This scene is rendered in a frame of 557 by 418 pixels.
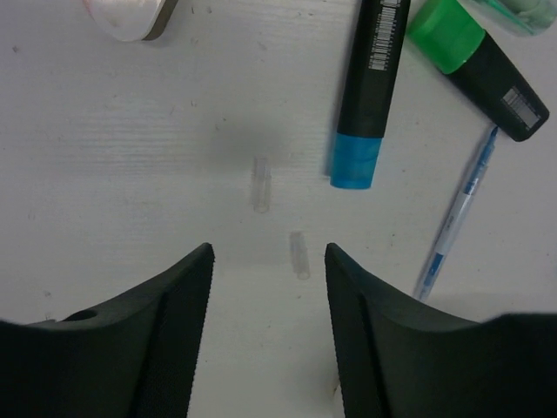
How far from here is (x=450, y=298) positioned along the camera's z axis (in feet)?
0.911

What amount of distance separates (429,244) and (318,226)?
8.7cm

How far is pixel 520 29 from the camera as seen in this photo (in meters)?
0.183

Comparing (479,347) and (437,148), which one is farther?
(437,148)

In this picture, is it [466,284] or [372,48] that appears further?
[466,284]

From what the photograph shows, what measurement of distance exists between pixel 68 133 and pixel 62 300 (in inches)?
4.78

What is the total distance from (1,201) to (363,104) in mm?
215

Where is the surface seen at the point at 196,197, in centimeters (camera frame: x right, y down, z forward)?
(-5.4, -0.9, 21.0)

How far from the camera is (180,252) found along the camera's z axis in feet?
0.745

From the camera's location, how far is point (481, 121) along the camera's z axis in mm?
209

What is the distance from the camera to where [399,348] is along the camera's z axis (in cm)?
6.3

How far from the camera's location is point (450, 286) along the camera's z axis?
10.71 inches

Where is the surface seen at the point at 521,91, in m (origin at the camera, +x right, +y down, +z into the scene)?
(0.134, -0.068, 0.189)

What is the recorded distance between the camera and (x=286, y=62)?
0.591 feet

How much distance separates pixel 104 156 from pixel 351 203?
6.00 inches

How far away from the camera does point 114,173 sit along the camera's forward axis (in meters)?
0.197

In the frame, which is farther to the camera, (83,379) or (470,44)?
(470,44)

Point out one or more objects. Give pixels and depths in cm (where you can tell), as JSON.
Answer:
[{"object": "blue pen", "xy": [457, 213], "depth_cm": 23.3}, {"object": "tiny clear cap", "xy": [298, 254]}, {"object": "blue cap", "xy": [355, 162], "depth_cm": 19.5}, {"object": "green-capped black highlighter", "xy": [474, 70], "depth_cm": 17.9}]
